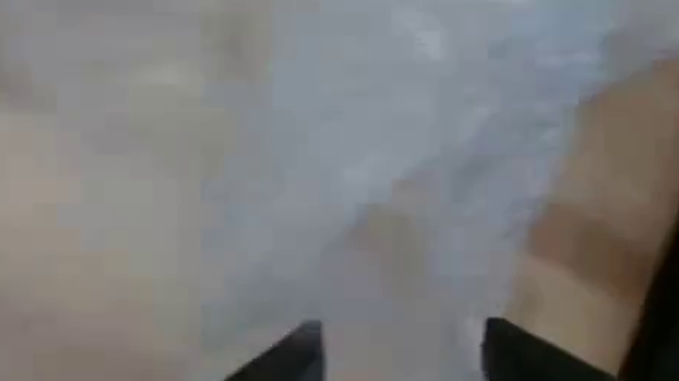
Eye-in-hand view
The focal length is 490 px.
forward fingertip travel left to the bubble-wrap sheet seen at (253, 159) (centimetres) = 5.9
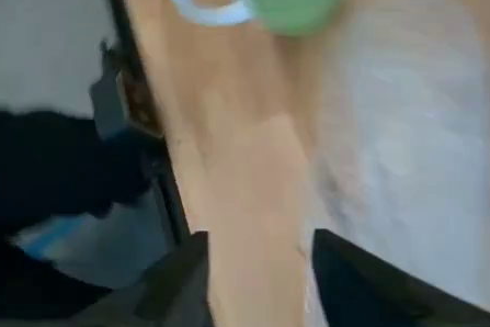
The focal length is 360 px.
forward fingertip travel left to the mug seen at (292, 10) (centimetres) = 15.7
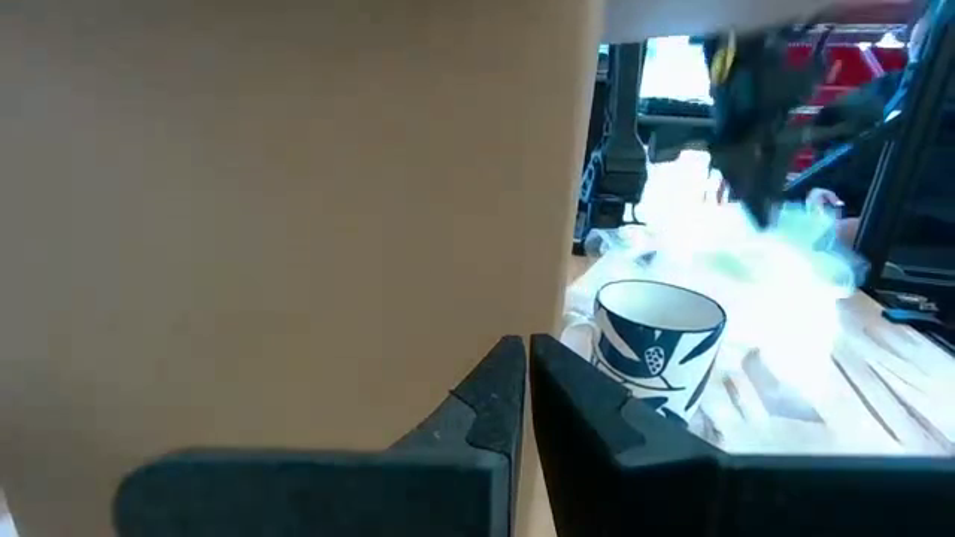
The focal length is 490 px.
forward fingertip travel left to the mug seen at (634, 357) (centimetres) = 15.9
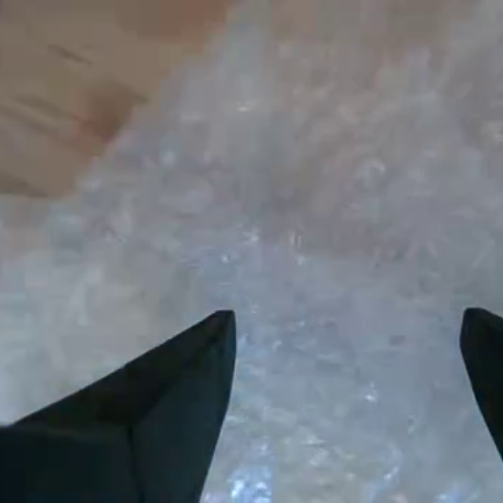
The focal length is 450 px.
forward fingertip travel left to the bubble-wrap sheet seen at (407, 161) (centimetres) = 4.3
